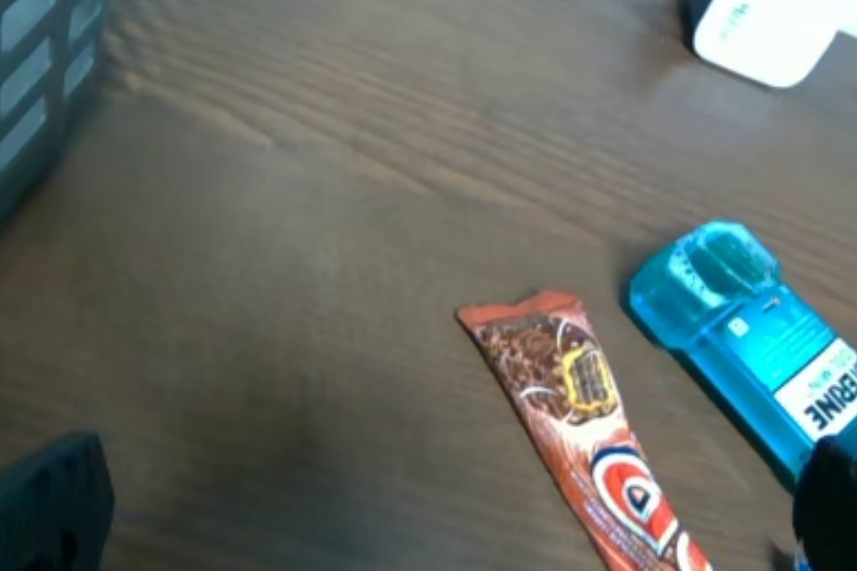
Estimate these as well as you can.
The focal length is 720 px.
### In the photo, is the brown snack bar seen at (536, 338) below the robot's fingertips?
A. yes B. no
B

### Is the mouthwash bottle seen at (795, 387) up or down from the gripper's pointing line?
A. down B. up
A

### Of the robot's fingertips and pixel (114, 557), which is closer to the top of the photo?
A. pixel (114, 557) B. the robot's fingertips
B

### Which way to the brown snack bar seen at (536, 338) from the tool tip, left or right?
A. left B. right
B

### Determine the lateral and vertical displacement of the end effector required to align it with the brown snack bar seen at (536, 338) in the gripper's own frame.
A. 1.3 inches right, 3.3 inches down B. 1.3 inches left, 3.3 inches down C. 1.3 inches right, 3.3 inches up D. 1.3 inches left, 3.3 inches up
A

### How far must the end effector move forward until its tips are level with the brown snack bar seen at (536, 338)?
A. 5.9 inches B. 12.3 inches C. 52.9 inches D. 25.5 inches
A

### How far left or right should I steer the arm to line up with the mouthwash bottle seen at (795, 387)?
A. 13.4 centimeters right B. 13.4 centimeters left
A

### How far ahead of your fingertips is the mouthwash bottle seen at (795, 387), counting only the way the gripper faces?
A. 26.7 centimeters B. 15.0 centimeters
B

